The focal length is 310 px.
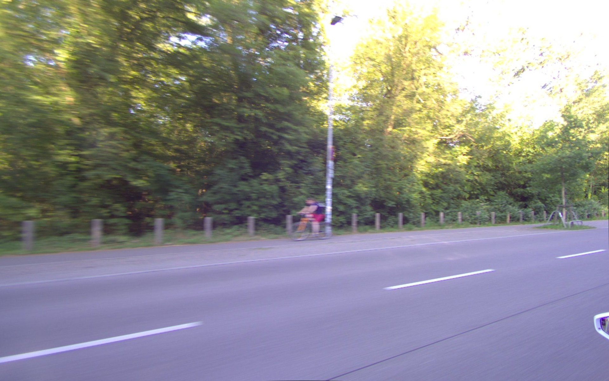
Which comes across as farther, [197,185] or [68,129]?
[197,185]

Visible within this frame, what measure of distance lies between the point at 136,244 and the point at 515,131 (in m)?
27.1

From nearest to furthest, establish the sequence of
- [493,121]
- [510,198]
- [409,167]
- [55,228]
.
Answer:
[55,228] → [409,167] → [493,121] → [510,198]

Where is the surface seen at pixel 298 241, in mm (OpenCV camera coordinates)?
(-277, 1518, 10191)

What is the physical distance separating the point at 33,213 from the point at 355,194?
11994 millimetres

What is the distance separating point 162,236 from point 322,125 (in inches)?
366

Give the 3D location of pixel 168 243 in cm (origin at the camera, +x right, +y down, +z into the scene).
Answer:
(-440, 156, 997)

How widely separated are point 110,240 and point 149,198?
19.5ft

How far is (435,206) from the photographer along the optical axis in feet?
60.6

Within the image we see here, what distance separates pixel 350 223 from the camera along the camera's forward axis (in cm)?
1434

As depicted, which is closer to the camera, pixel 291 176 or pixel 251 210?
pixel 251 210

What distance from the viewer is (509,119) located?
76.0 feet

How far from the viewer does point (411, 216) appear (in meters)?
17.2

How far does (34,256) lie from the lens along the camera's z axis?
758cm

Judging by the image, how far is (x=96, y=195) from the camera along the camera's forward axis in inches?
522

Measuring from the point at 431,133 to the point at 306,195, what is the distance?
34.8 ft

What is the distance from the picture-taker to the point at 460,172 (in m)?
18.6

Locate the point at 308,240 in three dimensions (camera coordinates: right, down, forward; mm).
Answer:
(67, 1527, 10367)

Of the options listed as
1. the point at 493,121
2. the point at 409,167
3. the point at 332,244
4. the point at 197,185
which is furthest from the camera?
the point at 493,121

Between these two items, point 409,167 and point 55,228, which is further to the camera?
point 409,167

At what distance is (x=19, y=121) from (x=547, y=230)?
21.0 m

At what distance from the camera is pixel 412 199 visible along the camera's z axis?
17228 mm

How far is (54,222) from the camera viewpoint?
1117 cm
